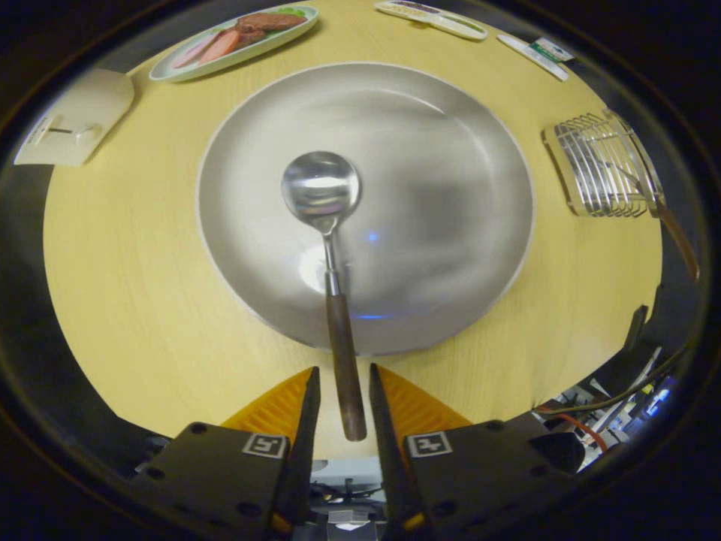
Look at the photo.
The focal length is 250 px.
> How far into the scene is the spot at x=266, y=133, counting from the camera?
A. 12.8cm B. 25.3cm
A
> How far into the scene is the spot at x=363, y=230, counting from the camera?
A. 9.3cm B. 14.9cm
B
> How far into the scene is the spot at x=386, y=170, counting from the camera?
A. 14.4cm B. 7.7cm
A
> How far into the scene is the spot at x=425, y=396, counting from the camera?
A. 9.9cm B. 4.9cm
A
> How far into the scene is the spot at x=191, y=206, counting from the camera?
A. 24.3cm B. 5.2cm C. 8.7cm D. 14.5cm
D
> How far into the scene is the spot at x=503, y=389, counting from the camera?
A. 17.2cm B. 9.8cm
A
